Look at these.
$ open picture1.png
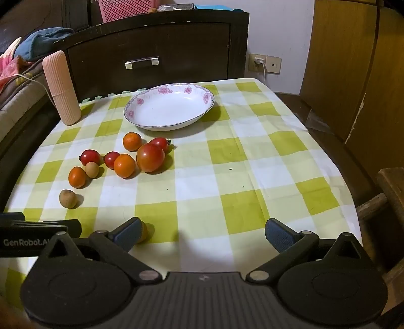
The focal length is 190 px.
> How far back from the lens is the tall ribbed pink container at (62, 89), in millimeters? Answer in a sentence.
From the lens, the tall ribbed pink container at (62, 89) is about 298 mm away.
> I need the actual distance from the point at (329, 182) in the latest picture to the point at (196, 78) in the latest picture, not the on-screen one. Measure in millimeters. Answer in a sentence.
The vector from the point at (329, 182) in the latest picture to the point at (196, 78) in the latest picture has a length of 413 mm.
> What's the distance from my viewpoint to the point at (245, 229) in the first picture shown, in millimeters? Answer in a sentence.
Along the camera's viewing axis, the point at (245, 229) in the first picture shown is 209 mm out.
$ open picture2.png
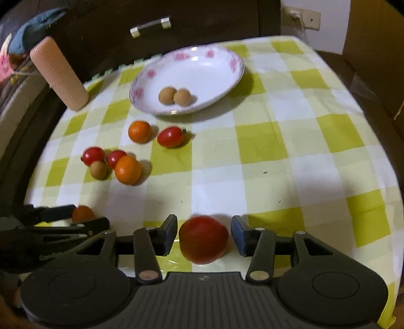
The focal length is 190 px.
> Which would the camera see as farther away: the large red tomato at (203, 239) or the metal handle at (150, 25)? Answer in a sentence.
Seen from the camera, of the large red tomato at (203, 239) and the metal handle at (150, 25) the further one is the metal handle.
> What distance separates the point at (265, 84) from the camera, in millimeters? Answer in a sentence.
The estimated depth of the point at (265, 84) from the camera is 256 mm.
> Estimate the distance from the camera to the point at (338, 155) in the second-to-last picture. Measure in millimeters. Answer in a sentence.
In camera coordinates, the point at (338, 155) in the second-to-last picture has a depth of 641 mm.
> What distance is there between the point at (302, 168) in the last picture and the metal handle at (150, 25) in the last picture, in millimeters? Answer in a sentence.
Measured in 3D, the distance from the point at (302, 168) in the last picture to the metal handle at (150, 25) in the last picture is 386 mm.
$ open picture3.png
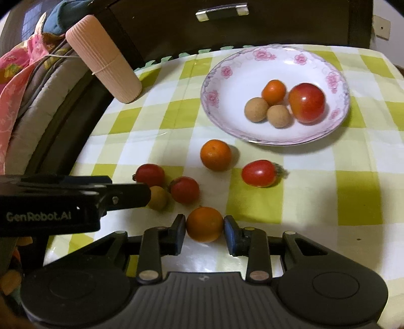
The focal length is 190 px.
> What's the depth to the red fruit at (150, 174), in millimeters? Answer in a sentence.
From where the picture was taken, the red fruit at (150, 174) is about 201 mm away.
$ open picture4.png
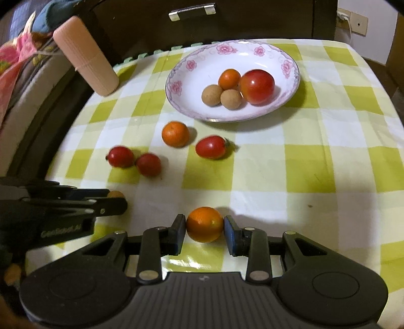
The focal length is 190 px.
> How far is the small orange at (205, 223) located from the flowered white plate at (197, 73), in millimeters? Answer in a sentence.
From the small orange at (205, 223) to the flowered white plate at (197, 73) it is 236 mm.
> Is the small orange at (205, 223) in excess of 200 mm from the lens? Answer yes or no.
no
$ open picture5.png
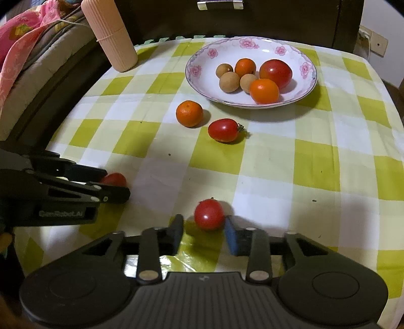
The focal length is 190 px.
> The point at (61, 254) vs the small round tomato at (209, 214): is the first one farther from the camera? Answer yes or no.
yes
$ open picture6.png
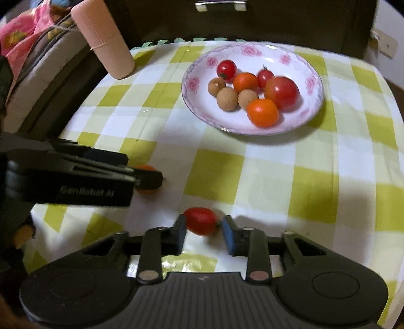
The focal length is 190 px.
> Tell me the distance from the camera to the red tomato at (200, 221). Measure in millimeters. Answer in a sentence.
From where the picture was taken, the red tomato at (200, 221) is about 138 mm away.
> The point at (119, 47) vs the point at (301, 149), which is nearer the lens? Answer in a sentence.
Of the point at (119, 47) and the point at (301, 149), nearest the camera position is the point at (301, 149).
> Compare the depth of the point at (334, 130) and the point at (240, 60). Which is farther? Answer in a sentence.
Of the pair the point at (334, 130) and the point at (240, 60), the one farther out is the point at (240, 60).
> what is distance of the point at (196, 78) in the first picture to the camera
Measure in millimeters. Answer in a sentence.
The point at (196, 78) in the first picture lies at roughly 466 mm from the camera.
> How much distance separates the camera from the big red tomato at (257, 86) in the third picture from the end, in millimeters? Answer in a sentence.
The range from the camera to the big red tomato at (257, 86) in the third picture from the end is 189 mm.
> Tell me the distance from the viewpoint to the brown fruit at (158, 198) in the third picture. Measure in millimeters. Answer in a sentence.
The distance from the camera to the brown fruit at (158, 198) in the third picture is 192 mm.
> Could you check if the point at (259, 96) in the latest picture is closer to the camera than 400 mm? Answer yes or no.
yes
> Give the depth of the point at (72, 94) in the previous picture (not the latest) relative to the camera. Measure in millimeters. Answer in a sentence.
The range from the camera to the point at (72, 94) in the previous picture (not the latest) is 305 mm.
